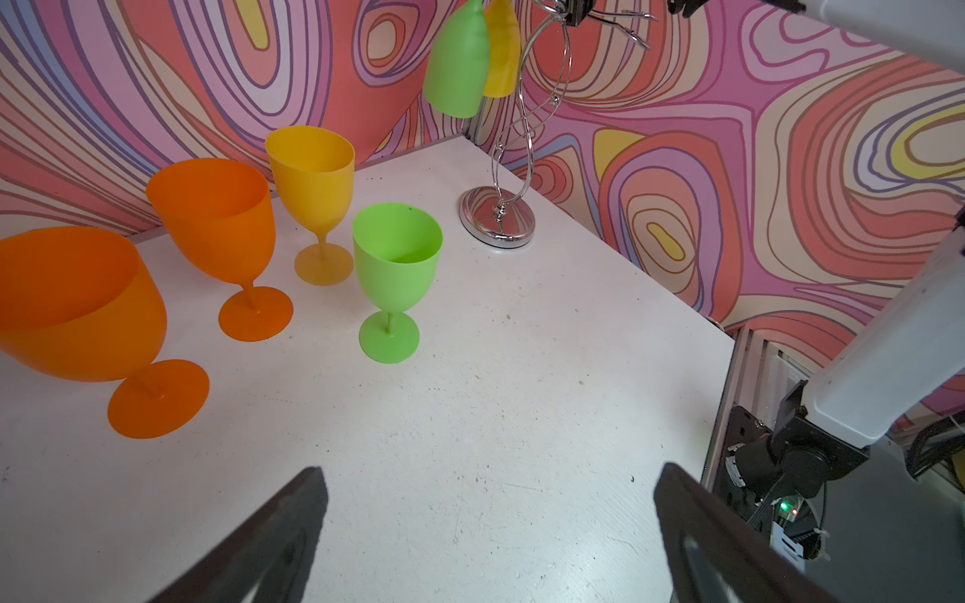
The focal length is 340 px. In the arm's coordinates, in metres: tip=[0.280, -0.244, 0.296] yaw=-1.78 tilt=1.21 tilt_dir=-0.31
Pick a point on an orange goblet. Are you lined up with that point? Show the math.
Orange goblet: at (209, 197)
Spot straight below the gripper: (396, 583)
Gap right in the picture ≈ -0.230 m
Gap up in the picture ≈ 0.256 m
Picture right, in the arm's axes = (cos(yaw), sin(yaw)) = (cos(-1.78), sin(-1.78)) = (-0.208, -0.978)
Picture up, in the arm's axes = (-sin(yaw), cos(yaw)) = (0.978, -0.208)
Move = gap right × picture right + gap up × picture up = -0.230 × (-0.208, -0.978) + 0.256 × (0.978, -0.208) = (0.298, 0.172) m
New position = tip + move = (0.280, -0.244) + (0.298, 0.172) = (0.578, -0.072) m
Distance to move = √(0.298² + 0.172²) = 0.344 m
Lined up (within 0.02 m)? 0.344 ≥ 0.02, so no
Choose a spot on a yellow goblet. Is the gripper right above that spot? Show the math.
Yellow goblet: at (309, 156)
Spot straight below the gripper: (396, 583)
Gap right in the picture ≈ -0.169 m
Gap up in the picture ≈ 0.348 m
Picture right, in the arm's axes = (cos(yaw), sin(yaw)) = (cos(-1.78), sin(-1.78)) = (-0.208, -0.978)
Picture up, in the arm's axes = (-sin(yaw), cos(yaw)) = (0.978, -0.208)
Move = gap right × picture right + gap up × picture up = -0.169 × (-0.208, -0.978) + 0.348 × (0.978, -0.208) = (0.375, 0.093) m
New position = tip + move = (0.280, -0.244) + (0.375, 0.093) = (0.655, -0.151) m
Distance to move = √(0.375² + 0.093²) = 0.386 m
Lined up (within 0.02 m)? 0.386 ≥ 0.02, so no
